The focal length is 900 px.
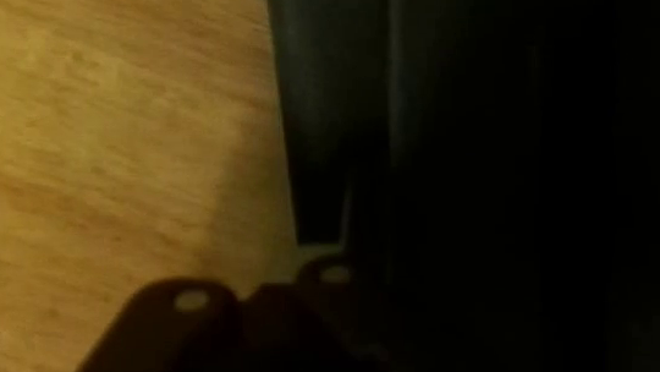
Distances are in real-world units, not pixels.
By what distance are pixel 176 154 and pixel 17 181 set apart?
3.6 centimetres

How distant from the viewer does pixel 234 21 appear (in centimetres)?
20.1

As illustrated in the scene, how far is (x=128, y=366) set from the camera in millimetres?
105

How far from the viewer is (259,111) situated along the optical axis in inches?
8.18

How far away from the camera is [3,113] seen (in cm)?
20.7

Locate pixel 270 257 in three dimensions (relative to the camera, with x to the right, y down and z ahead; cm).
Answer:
(-1.4, 1.7, 21.9)

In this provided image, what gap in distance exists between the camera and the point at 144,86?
0.206m

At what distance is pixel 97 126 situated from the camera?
0.209m

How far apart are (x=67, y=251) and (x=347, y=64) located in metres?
0.086

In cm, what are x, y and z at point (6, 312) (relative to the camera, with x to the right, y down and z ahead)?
(-7.5, 2.9, 22.2)

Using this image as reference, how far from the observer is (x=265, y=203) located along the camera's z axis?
0.704 feet

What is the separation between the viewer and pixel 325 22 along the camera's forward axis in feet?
0.569

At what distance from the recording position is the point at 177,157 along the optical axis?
0.211m

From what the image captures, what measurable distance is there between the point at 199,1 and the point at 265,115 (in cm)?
3.0

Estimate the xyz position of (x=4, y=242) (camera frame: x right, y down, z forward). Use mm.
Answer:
(-75, 12, 217)
